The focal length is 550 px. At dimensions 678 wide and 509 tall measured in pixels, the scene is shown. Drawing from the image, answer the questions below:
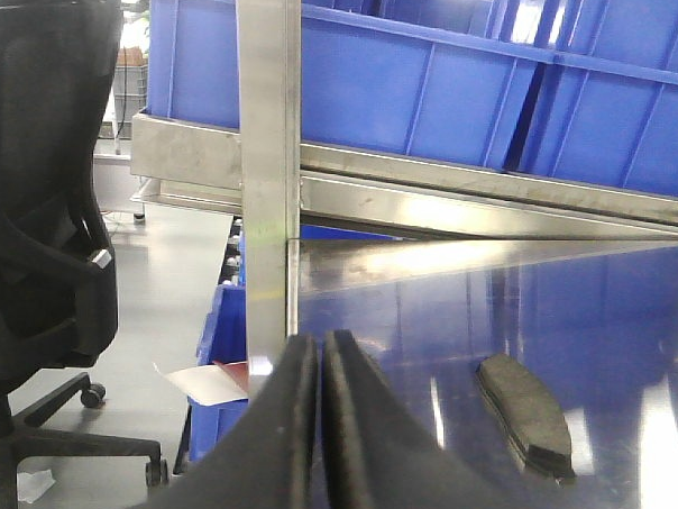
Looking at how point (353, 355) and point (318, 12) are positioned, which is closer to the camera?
point (353, 355)

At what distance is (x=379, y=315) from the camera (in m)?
0.491

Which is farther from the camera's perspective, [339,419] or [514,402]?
[514,402]

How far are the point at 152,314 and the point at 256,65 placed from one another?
162.7cm

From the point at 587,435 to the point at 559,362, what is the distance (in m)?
0.076

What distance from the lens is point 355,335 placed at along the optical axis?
46.1 centimetres

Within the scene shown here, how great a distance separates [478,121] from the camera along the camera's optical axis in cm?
67.8

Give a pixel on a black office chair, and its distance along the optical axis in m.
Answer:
(40,209), 0.962 m

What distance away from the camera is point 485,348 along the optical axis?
444 millimetres

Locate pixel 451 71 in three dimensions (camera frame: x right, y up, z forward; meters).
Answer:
(0.132, 0.214, 0.650)

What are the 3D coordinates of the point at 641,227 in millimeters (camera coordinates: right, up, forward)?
(355, 32, 674)

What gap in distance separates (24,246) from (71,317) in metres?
0.217

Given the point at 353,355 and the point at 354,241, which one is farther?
the point at 354,241

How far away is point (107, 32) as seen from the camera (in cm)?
96.9

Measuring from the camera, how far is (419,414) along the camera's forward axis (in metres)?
0.375

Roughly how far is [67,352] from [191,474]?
113.3 cm

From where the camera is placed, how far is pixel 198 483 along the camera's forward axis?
6.6 cm

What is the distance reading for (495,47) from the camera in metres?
0.617
